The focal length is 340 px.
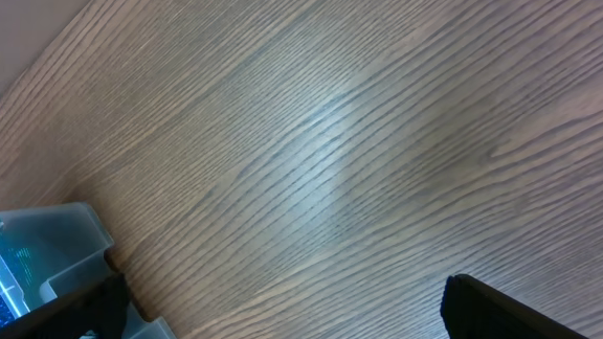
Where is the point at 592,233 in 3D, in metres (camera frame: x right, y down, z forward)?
(0.252, 0.056, 0.306)

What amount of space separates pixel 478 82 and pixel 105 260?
0.450 m

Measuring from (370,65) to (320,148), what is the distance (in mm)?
91

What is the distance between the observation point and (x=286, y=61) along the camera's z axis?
0.337 metres

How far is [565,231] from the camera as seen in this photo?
31.0cm

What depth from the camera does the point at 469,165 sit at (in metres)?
0.318

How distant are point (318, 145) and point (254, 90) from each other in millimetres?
87

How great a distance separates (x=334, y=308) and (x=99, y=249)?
0.907 ft

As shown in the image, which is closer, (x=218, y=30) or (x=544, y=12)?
(x=544, y=12)

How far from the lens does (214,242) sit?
14.71 inches

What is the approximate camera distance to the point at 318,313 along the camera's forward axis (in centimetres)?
36.0

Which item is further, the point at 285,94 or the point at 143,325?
the point at 143,325

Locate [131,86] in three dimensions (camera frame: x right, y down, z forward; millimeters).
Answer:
(-192, -94, 372)

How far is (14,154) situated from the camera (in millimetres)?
413

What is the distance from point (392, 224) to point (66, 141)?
38.9cm

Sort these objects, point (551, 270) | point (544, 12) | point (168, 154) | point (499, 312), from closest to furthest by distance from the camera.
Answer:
1. point (499, 312)
2. point (544, 12)
3. point (551, 270)
4. point (168, 154)

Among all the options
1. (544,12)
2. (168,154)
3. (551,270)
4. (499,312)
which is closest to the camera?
(499,312)

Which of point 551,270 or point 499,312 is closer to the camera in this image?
point 499,312

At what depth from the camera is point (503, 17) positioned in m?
0.300

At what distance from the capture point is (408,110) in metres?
0.322

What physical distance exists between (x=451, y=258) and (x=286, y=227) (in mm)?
163

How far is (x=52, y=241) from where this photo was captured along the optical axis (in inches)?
13.24

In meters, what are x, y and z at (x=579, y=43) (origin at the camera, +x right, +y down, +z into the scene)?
(0.232, -0.106, 0.293)
